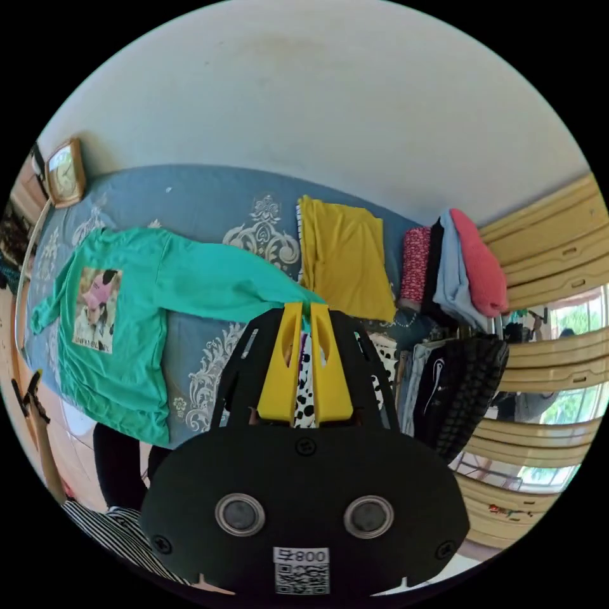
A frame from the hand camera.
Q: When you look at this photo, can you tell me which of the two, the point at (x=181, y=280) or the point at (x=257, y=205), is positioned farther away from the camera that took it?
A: the point at (x=257, y=205)
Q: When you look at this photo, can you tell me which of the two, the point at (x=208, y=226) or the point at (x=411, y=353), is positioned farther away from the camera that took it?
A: the point at (x=411, y=353)
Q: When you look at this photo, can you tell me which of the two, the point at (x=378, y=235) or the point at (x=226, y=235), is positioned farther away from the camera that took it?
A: the point at (x=378, y=235)
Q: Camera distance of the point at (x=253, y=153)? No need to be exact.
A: 52 cm
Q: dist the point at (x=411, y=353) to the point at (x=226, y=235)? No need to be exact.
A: 81 cm
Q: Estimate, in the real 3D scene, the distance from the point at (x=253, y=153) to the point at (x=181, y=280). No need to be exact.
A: 55 cm
